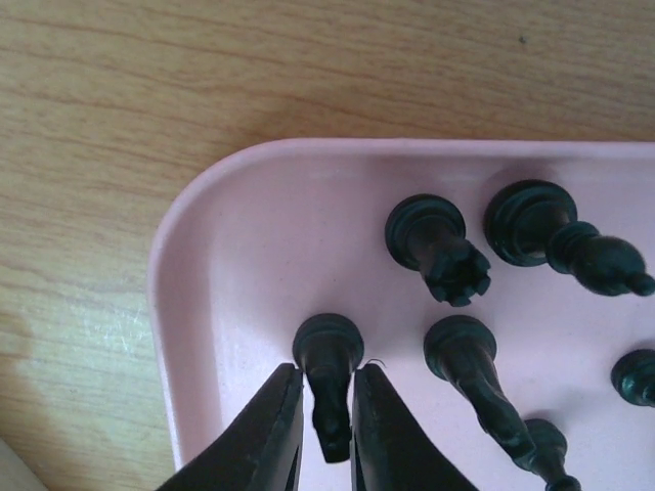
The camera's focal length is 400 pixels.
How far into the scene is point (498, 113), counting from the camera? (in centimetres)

Approximately 8.6cm.

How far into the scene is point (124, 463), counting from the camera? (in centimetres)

Approximately 11.9cm.

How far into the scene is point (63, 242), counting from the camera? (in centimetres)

Approximately 9.5cm.

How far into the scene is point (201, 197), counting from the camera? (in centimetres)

Approximately 8.0cm.

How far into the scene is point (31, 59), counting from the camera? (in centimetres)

Approximately 8.1cm.

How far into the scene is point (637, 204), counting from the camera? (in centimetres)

Approximately 9.1cm.

